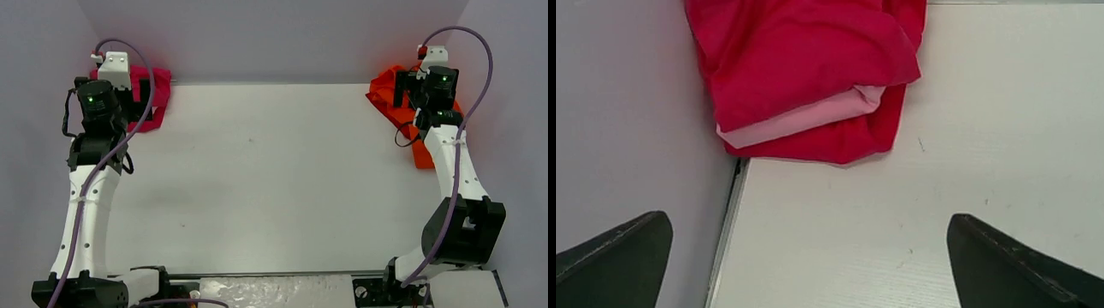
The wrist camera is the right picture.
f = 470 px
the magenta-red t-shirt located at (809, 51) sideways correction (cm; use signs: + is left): +1.3
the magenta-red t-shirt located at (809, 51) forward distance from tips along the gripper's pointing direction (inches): 11.5
